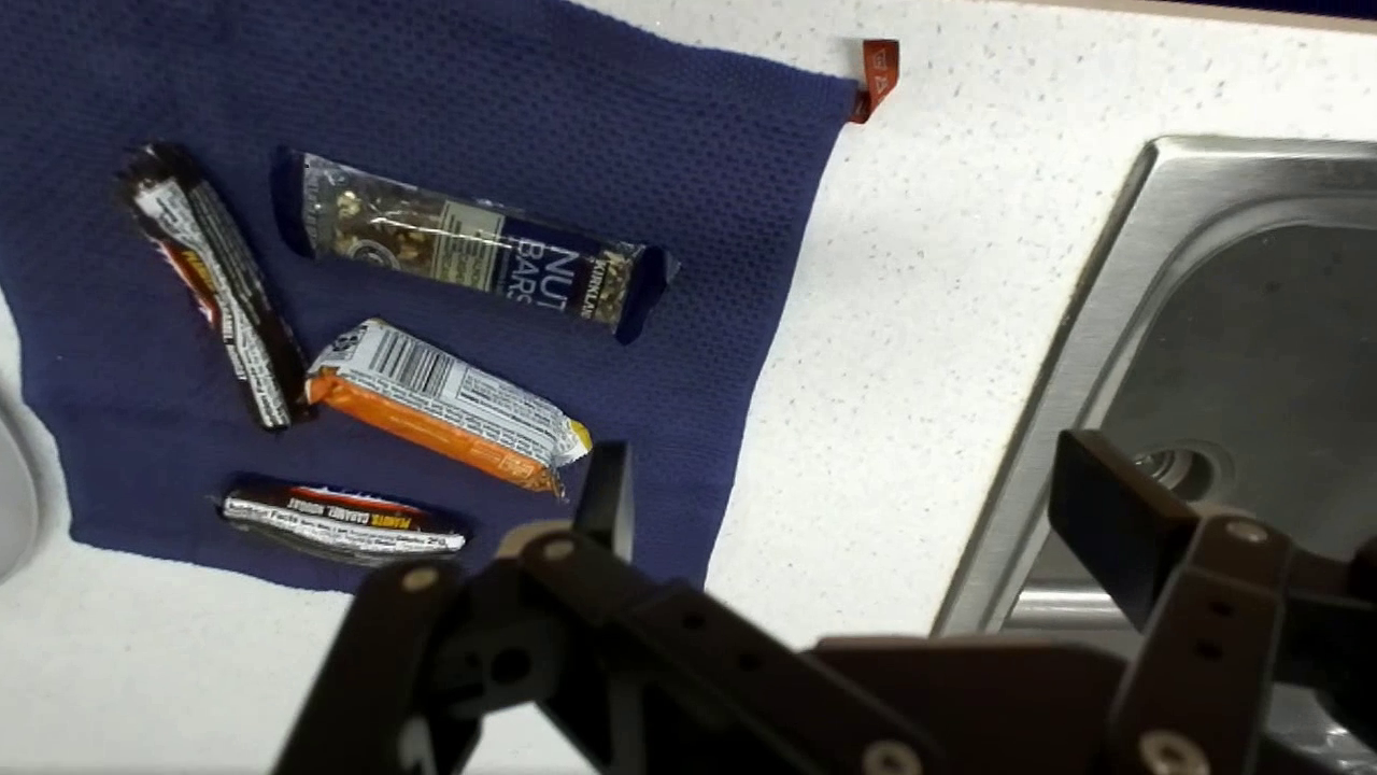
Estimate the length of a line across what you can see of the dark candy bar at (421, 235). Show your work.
Actual span ≈ 15.7 cm
Endpoints: (274, 196), (657, 299)
Span in pixels = sqrt((657 - 274)^2 + (299 - 196)^2) = 397 px
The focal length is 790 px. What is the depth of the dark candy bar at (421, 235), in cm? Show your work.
Depth = focal length * actual span / span in pixels = 790 * 15.7 / 397 = 31.2 cm
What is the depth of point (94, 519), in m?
0.41
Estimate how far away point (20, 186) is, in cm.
30.7
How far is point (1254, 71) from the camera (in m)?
0.31
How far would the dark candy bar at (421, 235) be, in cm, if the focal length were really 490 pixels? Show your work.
Depth = focal length * actual span / span in pixels = 490 * 15.7 / 397 = 19.4 cm
